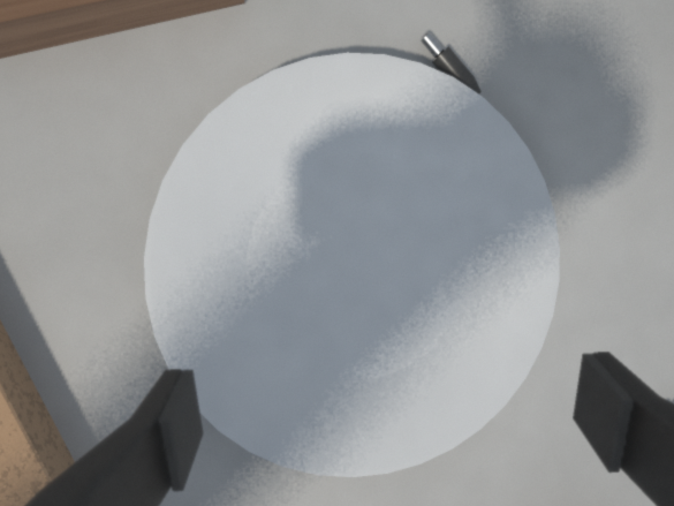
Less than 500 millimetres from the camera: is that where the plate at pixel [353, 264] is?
yes
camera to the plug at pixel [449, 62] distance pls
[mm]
about 229 millimetres
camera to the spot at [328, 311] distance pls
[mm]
about 233 millimetres
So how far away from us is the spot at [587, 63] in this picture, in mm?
about 251 millimetres
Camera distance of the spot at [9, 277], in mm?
about 213 millimetres
